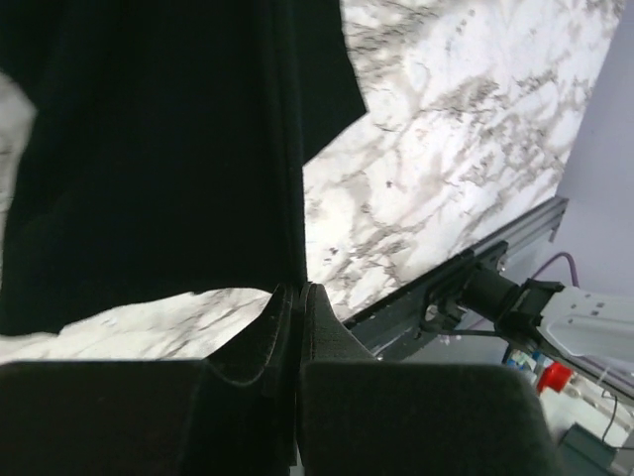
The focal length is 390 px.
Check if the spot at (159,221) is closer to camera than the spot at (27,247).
No.
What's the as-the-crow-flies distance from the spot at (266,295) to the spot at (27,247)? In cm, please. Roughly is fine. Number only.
16
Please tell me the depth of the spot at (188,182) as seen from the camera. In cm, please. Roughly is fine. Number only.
21
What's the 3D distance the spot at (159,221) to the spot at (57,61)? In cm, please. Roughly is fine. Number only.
9
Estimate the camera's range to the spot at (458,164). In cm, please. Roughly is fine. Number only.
41
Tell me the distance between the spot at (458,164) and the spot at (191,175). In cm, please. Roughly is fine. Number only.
30
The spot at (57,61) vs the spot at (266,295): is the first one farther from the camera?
No.
